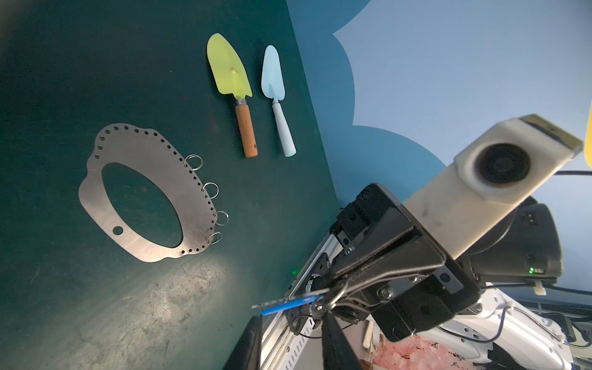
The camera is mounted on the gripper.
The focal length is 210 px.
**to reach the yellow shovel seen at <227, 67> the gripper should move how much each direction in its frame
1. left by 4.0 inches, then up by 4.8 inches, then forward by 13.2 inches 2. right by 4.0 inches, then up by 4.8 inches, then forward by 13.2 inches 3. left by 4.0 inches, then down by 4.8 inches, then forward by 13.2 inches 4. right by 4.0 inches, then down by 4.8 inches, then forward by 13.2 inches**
1. left by 4.0 inches, then up by 4.8 inches, then forward by 13.2 inches

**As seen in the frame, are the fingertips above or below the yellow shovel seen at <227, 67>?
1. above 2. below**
2. below

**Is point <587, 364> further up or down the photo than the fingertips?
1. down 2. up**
1. down

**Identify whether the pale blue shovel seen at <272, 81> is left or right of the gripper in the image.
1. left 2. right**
1. left

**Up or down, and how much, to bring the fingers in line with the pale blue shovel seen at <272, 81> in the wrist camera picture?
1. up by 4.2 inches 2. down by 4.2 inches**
1. up by 4.2 inches

